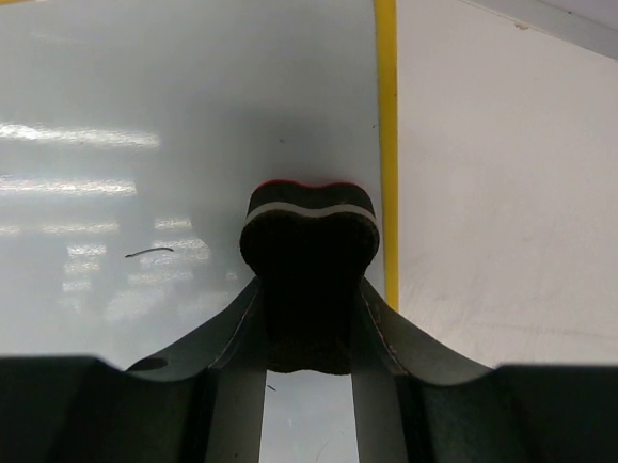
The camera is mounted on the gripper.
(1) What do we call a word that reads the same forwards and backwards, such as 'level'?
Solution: A word that reads the same in both directions is called a palindrome.
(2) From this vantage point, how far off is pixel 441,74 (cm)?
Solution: I'd say 29.8 cm.
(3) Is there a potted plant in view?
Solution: No, there isn't.
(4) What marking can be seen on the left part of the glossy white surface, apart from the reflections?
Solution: A short dark squiggly line
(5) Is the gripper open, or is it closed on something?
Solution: The gripper is closed around a dark object.
